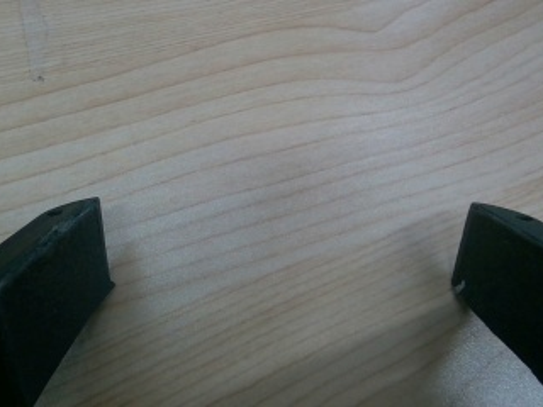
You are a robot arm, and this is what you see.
Input: please estimate depth for the desk at (243,102)
(Unit: centimetres) Tell me briefly.
Output: Roughly 12.2 centimetres from the viewpoint.
Input: How much is the distance from the desk at (243,102) to the surface at (231,350)? (Unit: centimetres) Tell me briefly.
Output: Around 7.7 centimetres, point to point.
Input: What's the camera depth reading for the surface at (285,285)? (Unit: centimetres) Tell me briefly.
Output: It's about 9.8 centimetres away.
